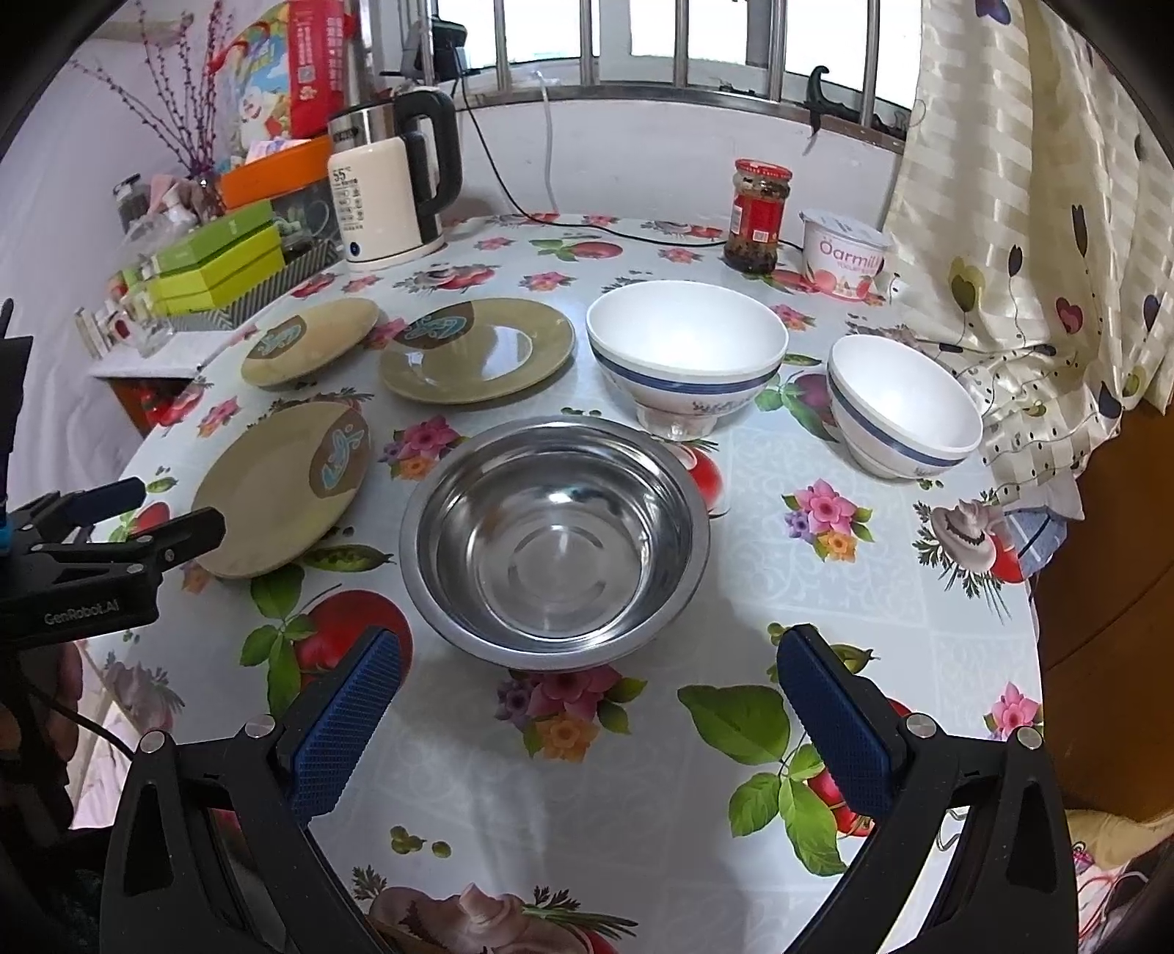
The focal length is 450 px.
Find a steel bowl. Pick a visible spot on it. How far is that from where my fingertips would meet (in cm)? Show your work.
Where the fingertips would meet: at (590, 623), depth ≈ 12.9 cm
Steel bowl: at (555, 539), depth ≈ 22.4 cm
Forward = object depth - fingertip depth = 22.4 - 12.9 = 9.5 cm
Right of the fingertips ≈ -1.7 cm
Down from the fingertips ≈ -1.6 cm
Distance = sqrt(forward^2 + right^2 + down^2) = sqrt(9.5^2 + (-1.7)^2 + (-1.6)^2) = 9.8 cm
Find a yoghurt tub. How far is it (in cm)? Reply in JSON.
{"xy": [843, 253], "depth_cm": 38.8}
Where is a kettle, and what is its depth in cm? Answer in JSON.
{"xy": [388, 197], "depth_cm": 43.3}
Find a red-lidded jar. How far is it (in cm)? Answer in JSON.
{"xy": [756, 217], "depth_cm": 40.2}
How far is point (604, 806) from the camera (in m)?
0.145
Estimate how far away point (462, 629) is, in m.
0.156
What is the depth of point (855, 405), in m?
0.209
